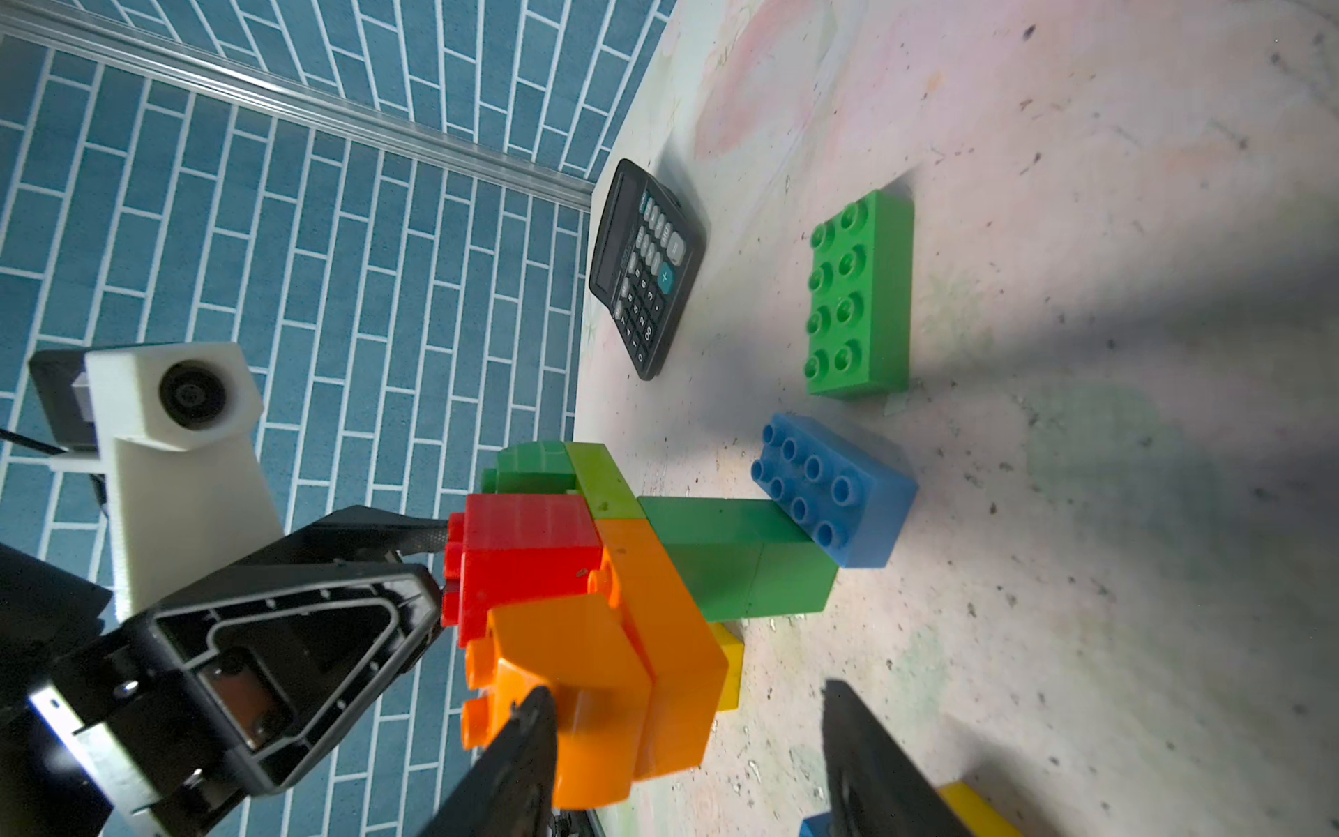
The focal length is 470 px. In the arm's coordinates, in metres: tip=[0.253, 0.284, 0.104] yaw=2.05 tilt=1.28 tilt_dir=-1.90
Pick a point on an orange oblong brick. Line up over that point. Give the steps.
Orange oblong brick: pixel (634, 579)
Spot straight below the gripper: (989, 676)
Error right in the image ≈ -0.029 m
Error up in the image ≈ 0.022 m
Image right, in the arm's axes = (cos(yaw), sin(yaw)) = (cos(2.05), sin(2.05)) = (-0.461, 0.887)
Image up, in the arm's axes = (-sin(yaw), cos(yaw)) = (-0.887, -0.461)
Move = error right × image right + error up × image up = -0.029 × (-0.461, 0.887) + 0.022 × (-0.887, -0.461) = (-0.006, -0.036) m
Target = tip + move = (0.253, 0.284) + (-0.006, -0.036) = (0.247, 0.248) m
Distance to move = √((-0.006)² + (-0.036)²) = 0.036 m
Already lined up (within 0.02 m)? 0.036 ≥ 0.02, so no
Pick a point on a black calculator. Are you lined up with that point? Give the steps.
Black calculator: pixel (648, 242)
Spot straight below the gripper: (989, 676)
Error right in the image ≈ -0.208 m
Error up in the image ≈ 0.270 m
Image right, in the arm's axes = (cos(yaw), sin(yaw)) = (cos(2.05), sin(2.05)) = (-0.461, 0.887)
Image up, in the arm's axes = (-sin(yaw), cos(yaw)) = (-0.887, -0.461)
Move = error right × image right + error up × image up = -0.208 × (-0.461, 0.887) + 0.270 × (-0.887, -0.461) = (-0.144, -0.309) m
Target = tip + move = (0.253, 0.284) + (-0.144, -0.309) = (0.109, -0.025) m
Distance to move = √((-0.144)² + (-0.309)²) = 0.341 m
Lined up (within 0.02 m)? 0.341 ≥ 0.02, so no
